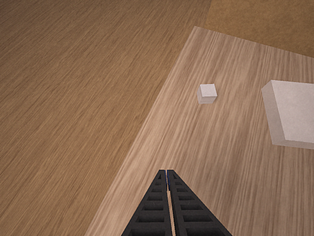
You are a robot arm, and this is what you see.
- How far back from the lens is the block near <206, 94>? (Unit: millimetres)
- about 259 mm
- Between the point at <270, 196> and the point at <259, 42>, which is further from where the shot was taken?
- the point at <259, 42>
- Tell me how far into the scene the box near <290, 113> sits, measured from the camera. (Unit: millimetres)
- about 238 mm
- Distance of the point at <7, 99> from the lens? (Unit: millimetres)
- about 1013 mm
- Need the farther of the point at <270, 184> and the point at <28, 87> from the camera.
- the point at <28, 87>
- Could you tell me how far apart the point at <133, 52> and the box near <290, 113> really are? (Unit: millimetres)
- about 1158 mm
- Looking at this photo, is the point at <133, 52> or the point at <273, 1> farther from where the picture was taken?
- the point at <133, 52>
